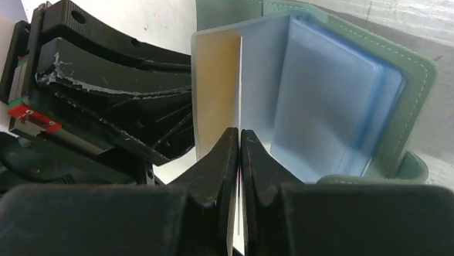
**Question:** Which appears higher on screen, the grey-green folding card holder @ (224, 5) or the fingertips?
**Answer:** the grey-green folding card holder @ (224, 5)

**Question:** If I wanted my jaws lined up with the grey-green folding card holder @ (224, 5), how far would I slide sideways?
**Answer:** left: 0.011 m

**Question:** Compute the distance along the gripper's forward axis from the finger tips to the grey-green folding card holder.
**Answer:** about 0.092 m

